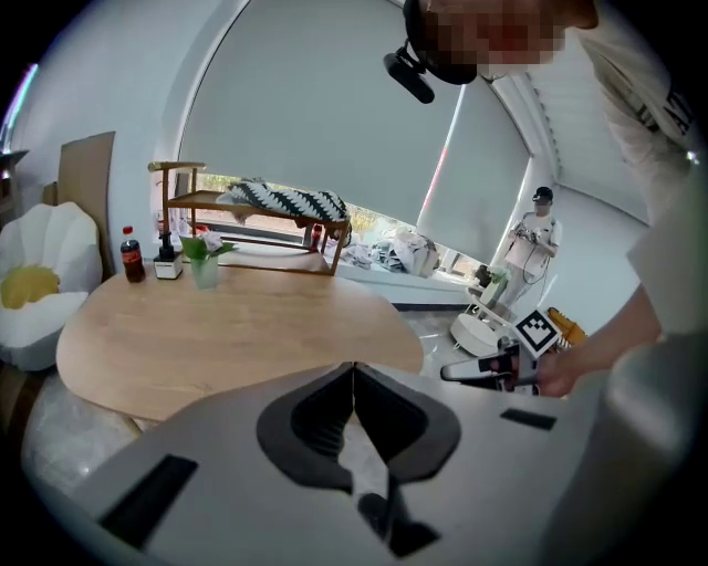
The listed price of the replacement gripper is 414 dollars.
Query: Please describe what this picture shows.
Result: A wide-angle view from a gripper shows a room with a wooden table and a chair before large windows with lowered blinds, with one person close to the camera and another standing in the background.
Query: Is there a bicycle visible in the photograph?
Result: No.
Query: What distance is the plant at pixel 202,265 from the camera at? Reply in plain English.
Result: The estimated depth of the plant at pixel 202,265 from the camera is 13.8 inches.
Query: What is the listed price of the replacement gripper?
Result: The listed price of the replacement gripper is 414 dollars.
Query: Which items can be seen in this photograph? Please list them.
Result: Table, bottle, flower in a vase, chair, flower-shaped seat, window blinds, grippers, people
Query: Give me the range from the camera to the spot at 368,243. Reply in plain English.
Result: The spot at 368,243 sits 56.3 inches from the camera.
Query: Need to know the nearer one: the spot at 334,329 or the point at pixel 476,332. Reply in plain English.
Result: From the camera's viewpoint, the closer of the spot at 334,329 and the point at pixel 476,332 is the spot at 334,329.
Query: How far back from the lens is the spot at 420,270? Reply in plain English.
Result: The camera's distance to the spot at 420,270 comes out to 52.1 inches.
